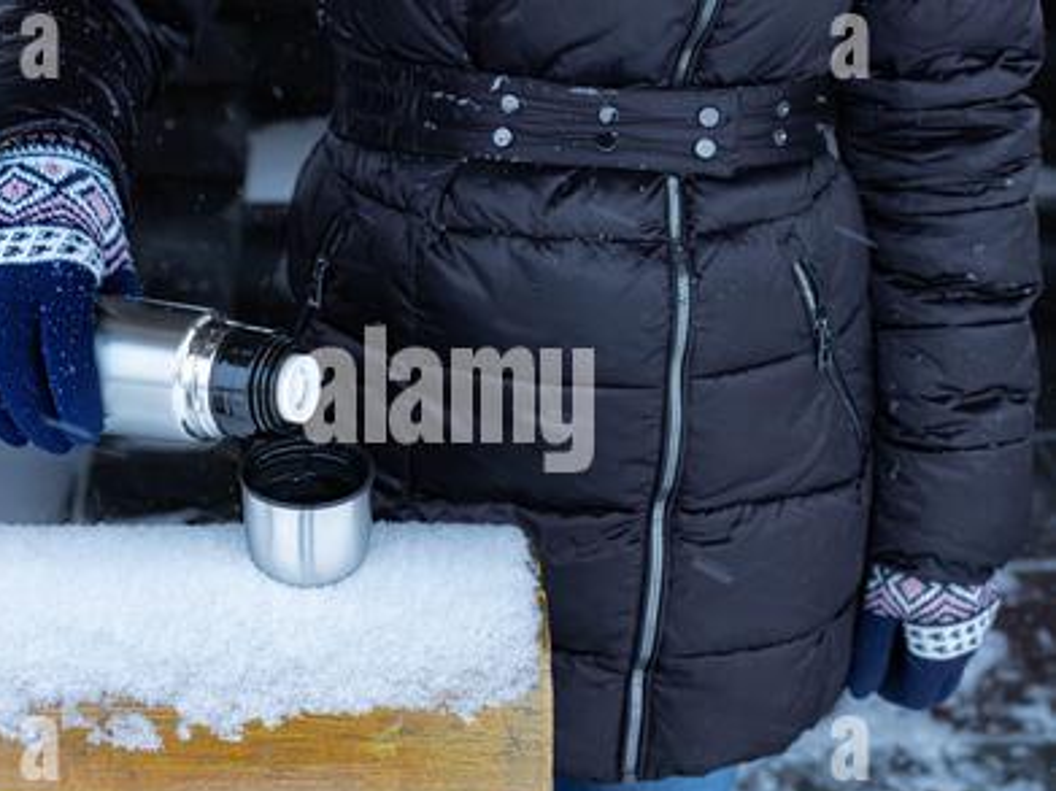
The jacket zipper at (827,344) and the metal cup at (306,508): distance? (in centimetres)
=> 40 cm
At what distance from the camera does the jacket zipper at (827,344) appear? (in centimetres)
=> 141 cm
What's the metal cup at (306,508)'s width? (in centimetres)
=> 7 cm
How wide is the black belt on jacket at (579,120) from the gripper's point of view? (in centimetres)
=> 5 cm
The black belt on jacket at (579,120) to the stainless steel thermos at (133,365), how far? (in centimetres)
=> 33 cm
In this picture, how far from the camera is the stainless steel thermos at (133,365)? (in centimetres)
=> 118 cm
